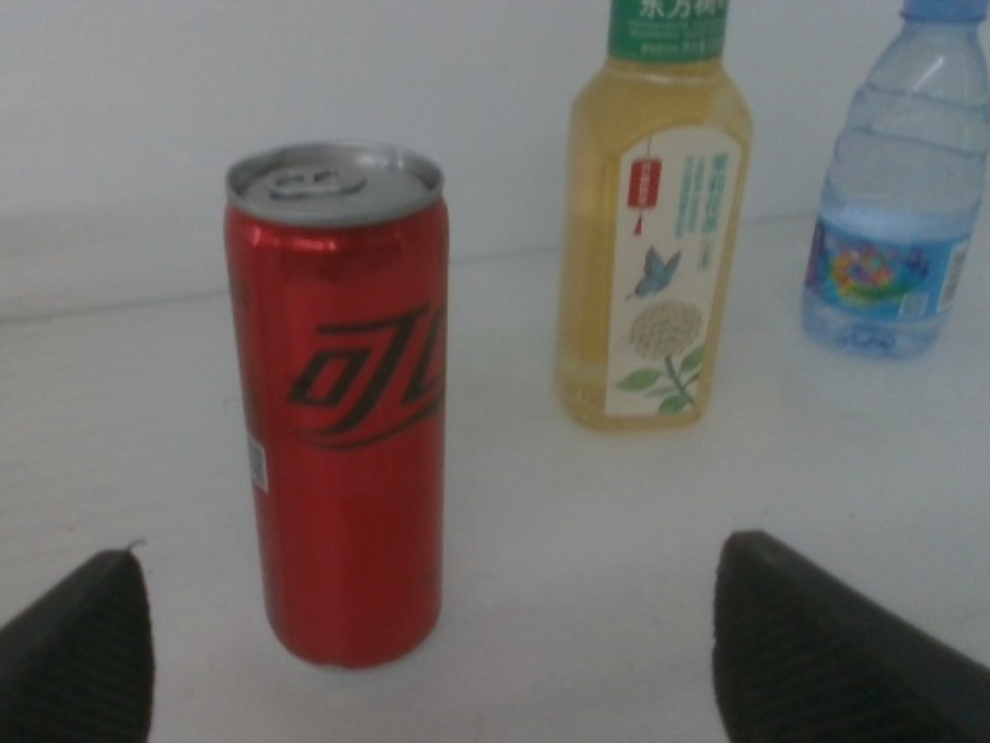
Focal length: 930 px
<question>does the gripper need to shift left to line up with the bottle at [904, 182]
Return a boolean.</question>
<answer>false</answer>
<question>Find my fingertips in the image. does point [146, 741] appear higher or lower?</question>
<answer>lower</answer>
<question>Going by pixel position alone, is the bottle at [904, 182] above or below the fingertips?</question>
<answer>above</answer>
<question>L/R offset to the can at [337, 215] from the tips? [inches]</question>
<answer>0.7 in to the left</answer>
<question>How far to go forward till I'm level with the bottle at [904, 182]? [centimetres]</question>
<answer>29.4 cm</answer>
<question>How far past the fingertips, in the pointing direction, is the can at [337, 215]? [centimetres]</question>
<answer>10.6 cm</answer>
